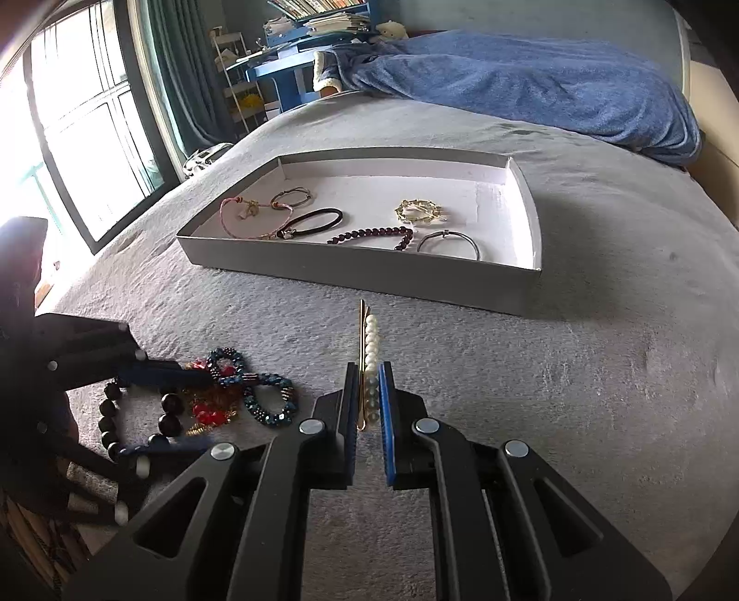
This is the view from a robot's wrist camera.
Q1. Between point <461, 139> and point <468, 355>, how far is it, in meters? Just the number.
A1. 0.417

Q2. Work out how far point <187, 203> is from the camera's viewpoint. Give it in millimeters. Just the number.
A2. 363

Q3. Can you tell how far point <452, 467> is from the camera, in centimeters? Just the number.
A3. 6.2

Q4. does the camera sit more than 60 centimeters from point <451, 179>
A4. Nope.

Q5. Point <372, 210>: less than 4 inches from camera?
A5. Nope.

